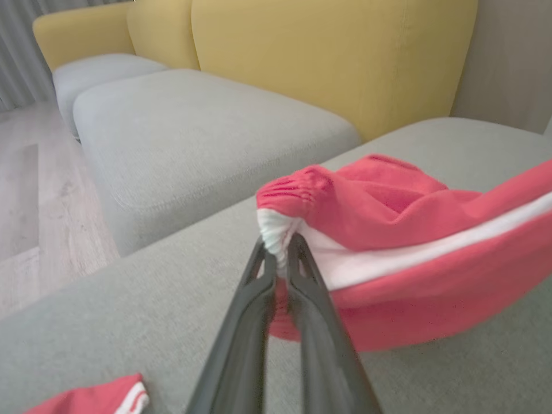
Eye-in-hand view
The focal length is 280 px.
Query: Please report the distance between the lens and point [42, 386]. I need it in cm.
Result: Maybe 19.4 centimeters.
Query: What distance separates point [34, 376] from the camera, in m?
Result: I'd estimate 0.202 meters.
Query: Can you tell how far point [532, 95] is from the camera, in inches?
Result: That's 26.0 inches.
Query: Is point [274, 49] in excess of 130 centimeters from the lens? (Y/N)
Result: N
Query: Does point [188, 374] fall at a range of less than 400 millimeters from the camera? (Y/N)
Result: Y
